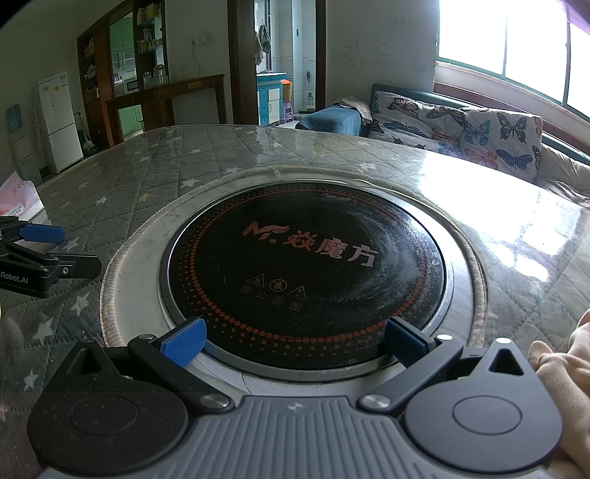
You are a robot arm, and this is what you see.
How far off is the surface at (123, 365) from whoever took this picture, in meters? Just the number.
0.079

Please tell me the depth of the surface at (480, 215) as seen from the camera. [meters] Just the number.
0.257

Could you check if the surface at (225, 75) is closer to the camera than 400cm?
yes

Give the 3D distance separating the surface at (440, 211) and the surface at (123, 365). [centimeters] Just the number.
29.0

